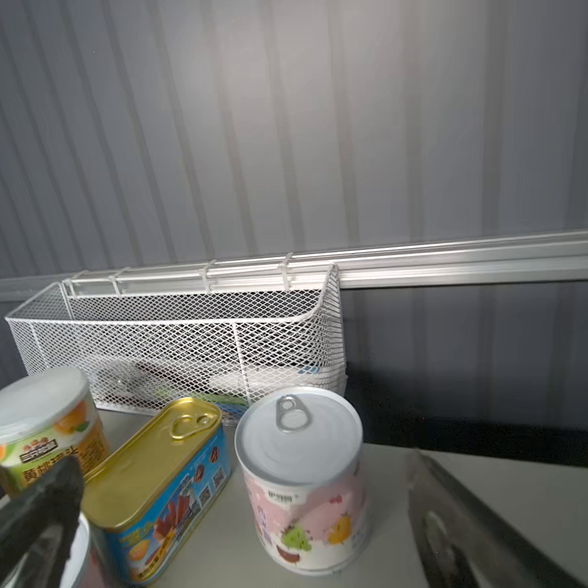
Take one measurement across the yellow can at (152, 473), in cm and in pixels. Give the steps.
Real size: about 6.9 cm
Edge pixels: (125, 444), (197, 522)
Size in the image = sqrt((197 - 125)^2 + (522 - 444)^2) = 106 px
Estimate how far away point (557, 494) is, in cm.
19.5
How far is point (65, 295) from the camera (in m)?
0.48
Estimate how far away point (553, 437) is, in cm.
32.4
